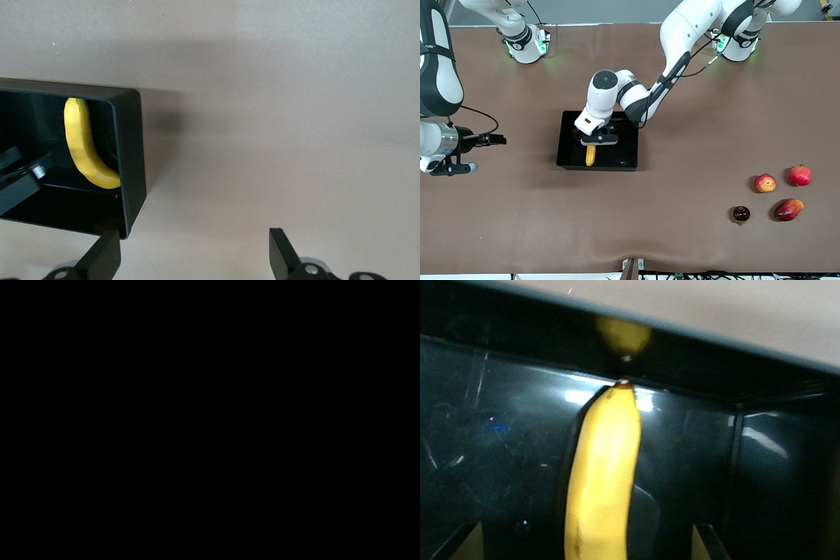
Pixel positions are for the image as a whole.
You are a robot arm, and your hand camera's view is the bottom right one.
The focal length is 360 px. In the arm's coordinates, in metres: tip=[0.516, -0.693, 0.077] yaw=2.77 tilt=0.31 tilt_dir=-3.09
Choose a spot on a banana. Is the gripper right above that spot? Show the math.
Banana: at (602, 507)
Spot straight below the gripper: (571, 521)
Gap right in the image ≈ 0.017 m
Gap up in the image ≈ 0.007 m
Image right, in the arm's axes = (cos(yaw), sin(yaw)) = (cos(2.77), sin(2.77)) = (-0.932, 0.363)
Image up, in the arm's axes = (-sin(yaw), cos(yaw)) = (-0.363, -0.932)
Move = gap right × image right + gap up × image up = 0.017 × (-0.932, 0.363) + 0.007 × (-0.363, -0.932) = (-0.018, 0.000) m
Goal = tip + move = (0.516, -0.693) + (-0.018, 0.000) = (0.498, -0.693) m
Length of the move = √((-0.018)² + 0.000²) = 0.018 m
Lined up (within 0.02 m)? 0.018 < 0.02, so yes
